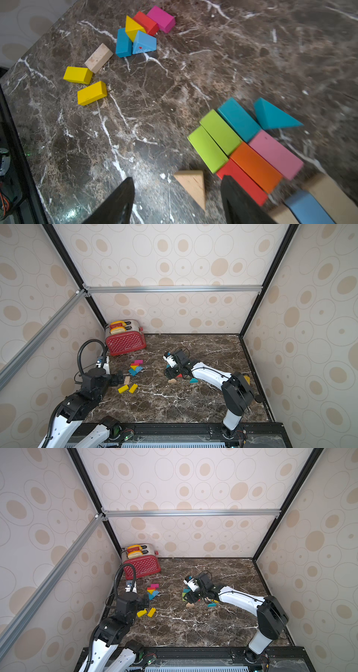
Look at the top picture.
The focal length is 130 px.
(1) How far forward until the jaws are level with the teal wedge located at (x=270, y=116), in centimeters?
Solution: 8.4 cm from the fingertips.
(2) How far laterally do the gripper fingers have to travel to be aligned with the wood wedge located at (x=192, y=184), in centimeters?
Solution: Looks like 1.7 cm right.
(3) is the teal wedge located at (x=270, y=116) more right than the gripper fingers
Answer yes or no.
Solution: yes
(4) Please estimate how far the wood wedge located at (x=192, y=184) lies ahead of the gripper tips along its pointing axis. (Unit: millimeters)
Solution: Approximately 47 mm.
